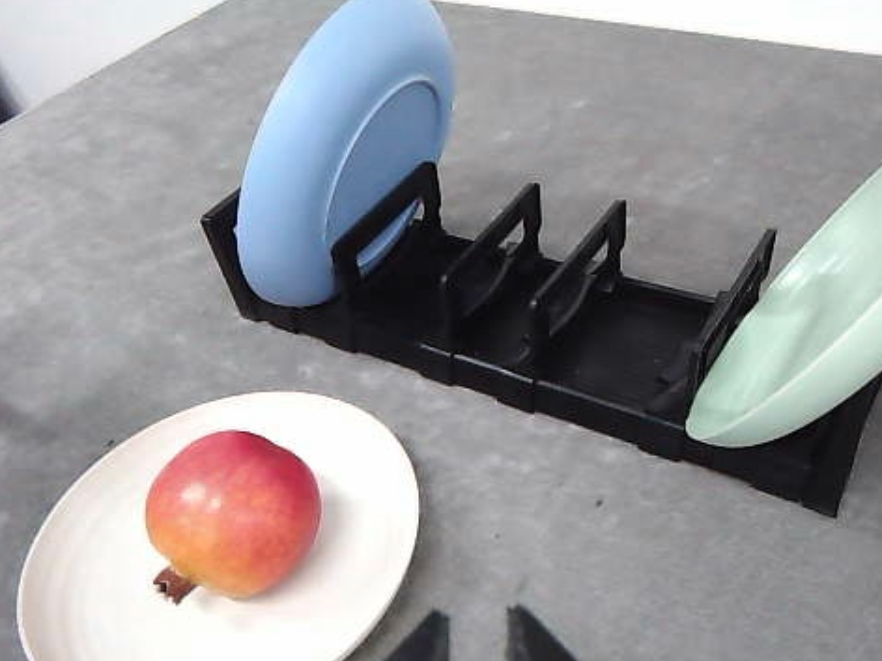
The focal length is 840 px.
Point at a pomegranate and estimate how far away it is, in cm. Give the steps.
Pixel: (234, 516)
Edges: (144, 514), (322, 514)
Apparent size = 322 - 144 = 178 px
Physical size: about 8.0 cm
Depth = focal length * physical size / apparent size = 840 * 8.0 / 178 = 37.8 cm
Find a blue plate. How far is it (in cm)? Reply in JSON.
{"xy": [346, 142], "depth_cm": 44.4}
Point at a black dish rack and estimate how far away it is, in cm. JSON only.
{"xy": [496, 327], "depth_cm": 52.4}
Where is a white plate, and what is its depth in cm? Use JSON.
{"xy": [339, 449], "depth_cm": 47.2}
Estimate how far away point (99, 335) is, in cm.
59.1
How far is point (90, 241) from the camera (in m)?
0.676
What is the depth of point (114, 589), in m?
0.426
